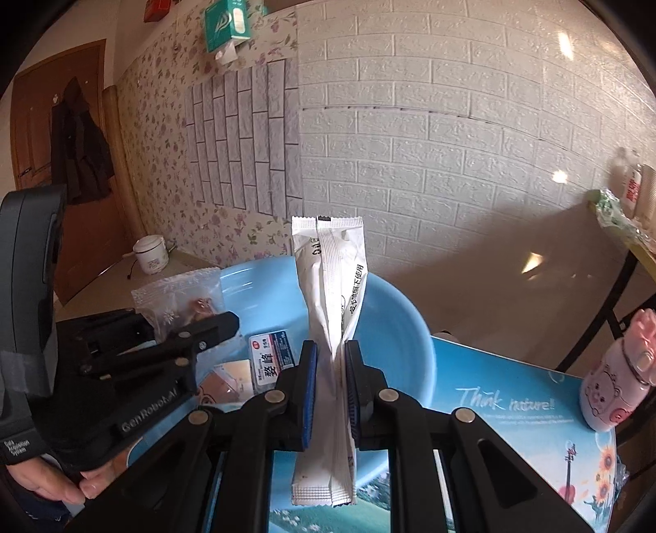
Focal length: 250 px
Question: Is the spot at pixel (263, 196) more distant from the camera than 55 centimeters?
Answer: Yes.

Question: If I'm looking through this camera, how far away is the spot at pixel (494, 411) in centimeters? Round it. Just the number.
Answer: 21

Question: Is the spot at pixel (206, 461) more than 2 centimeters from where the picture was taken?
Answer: Yes.

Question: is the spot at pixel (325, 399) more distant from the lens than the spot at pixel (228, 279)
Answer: No.

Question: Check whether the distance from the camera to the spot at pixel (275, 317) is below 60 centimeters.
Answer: Yes.

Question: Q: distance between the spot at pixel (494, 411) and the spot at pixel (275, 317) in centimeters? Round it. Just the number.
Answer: 29

